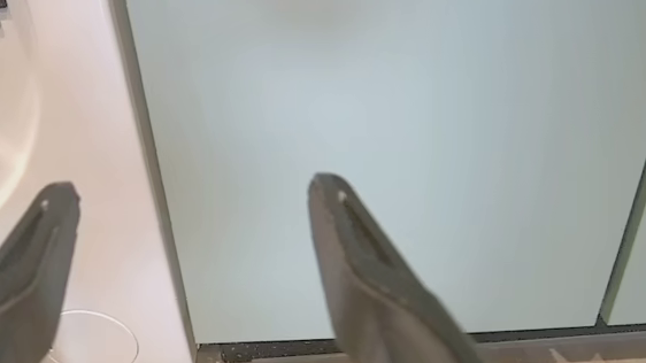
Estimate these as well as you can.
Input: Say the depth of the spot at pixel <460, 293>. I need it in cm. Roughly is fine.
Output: Around 61 centimetres.
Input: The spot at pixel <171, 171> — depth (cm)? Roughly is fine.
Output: About 48 centimetres from the camera.
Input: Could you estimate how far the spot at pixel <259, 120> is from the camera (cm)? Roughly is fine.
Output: The camera is 46 centimetres from the spot at pixel <259, 120>.
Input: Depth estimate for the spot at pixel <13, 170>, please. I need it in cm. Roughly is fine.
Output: 47 centimetres, roughly.
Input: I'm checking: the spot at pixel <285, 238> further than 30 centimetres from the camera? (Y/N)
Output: Y
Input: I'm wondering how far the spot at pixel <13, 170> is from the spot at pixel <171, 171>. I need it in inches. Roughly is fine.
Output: Around 6 inches.
